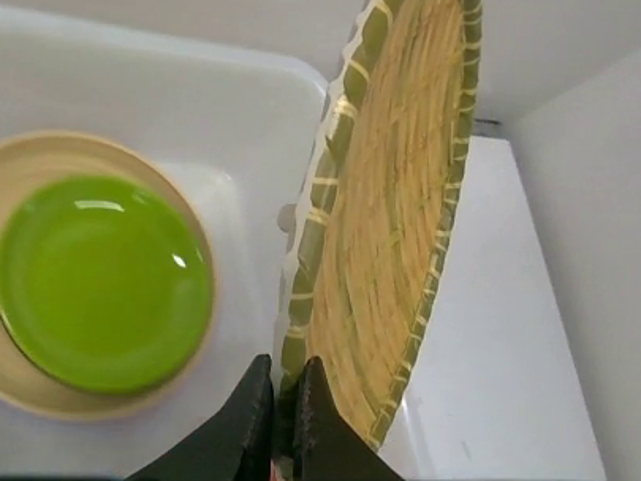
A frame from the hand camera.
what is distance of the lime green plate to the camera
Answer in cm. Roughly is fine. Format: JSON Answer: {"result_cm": 43}
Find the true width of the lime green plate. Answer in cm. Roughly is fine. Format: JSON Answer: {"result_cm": 15}
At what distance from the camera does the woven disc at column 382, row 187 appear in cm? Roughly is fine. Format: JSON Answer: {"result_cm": 20}
